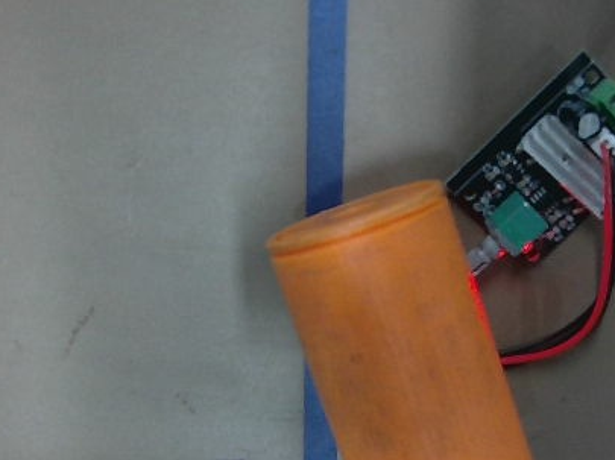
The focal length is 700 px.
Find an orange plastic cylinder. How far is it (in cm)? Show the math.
Pixel: (372, 270)
Opposite edges: (324, 402), (494, 346)
Span in the image = sqrt((494 - 324)**2 + (402 - 346)**2) = 179 px
True span ~ 4.4 cm
Distance from the camera = focal length * true span / span in the image = 700 * 4.4 / 179 = 17.2 cm
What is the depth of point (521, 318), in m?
0.208
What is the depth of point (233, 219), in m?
0.201
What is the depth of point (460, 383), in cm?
16.8
